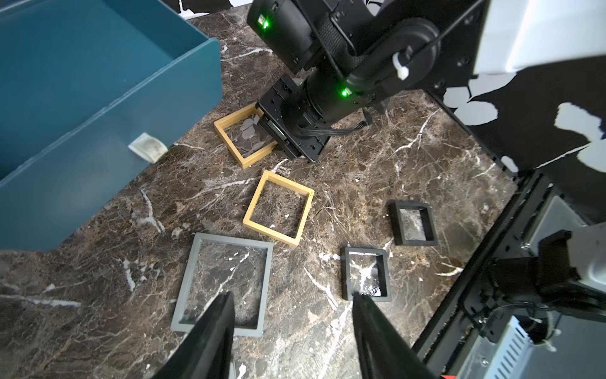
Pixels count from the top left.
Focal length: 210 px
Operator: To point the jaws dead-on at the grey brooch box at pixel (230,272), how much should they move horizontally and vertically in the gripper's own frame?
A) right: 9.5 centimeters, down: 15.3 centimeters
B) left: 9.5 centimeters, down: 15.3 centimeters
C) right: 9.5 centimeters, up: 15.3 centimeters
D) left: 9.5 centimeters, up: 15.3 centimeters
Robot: B
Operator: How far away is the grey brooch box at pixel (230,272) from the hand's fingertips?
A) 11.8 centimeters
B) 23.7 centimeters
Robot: B
